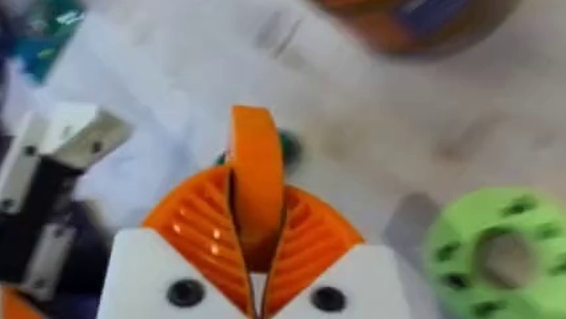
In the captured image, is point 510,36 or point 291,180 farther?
point 291,180

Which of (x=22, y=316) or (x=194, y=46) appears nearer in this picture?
(x=22, y=316)

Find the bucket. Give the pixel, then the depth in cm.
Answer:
(423, 2), 32.5 cm

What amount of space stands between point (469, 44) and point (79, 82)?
591 millimetres

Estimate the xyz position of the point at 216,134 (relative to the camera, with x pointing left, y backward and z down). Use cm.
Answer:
(7.0, -51.2, -2.7)

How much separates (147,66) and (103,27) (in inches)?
7.01

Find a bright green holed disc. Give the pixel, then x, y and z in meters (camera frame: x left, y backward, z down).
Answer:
(505,262), at (-0.135, -0.306, 0.063)

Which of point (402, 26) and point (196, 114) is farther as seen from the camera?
point (196, 114)

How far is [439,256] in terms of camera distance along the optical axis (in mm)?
318

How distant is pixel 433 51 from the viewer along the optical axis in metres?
0.392

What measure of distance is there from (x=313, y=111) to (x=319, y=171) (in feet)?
0.200

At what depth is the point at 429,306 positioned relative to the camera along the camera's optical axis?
1.070 ft

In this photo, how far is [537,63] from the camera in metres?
0.344

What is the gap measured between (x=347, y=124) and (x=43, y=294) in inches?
10.73

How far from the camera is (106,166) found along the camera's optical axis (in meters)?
0.624

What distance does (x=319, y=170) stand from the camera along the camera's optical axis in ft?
1.370

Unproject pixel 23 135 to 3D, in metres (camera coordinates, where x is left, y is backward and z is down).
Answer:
(0.183, -0.332, -0.017)

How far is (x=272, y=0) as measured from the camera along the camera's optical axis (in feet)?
1.758

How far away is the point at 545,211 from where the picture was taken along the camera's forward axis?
0.289 metres
